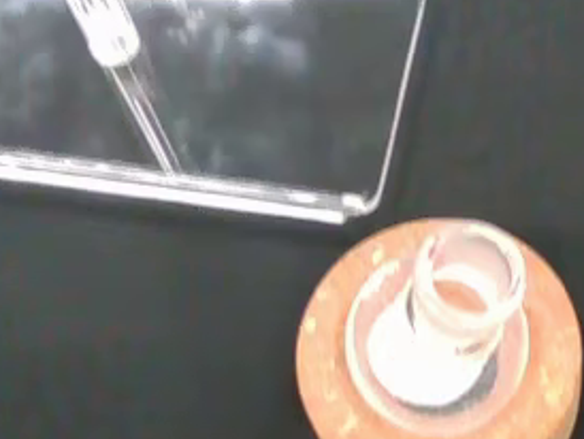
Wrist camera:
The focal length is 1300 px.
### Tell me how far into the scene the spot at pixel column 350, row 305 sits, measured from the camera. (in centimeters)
36 cm

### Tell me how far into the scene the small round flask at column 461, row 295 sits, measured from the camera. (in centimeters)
32 cm

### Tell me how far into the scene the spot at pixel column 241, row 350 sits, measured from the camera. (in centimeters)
40 cm

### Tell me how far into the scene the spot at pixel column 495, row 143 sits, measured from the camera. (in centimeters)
41 cm

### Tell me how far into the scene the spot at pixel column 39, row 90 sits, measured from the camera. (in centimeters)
45 cm

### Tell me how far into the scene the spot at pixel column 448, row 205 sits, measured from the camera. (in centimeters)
41 cm

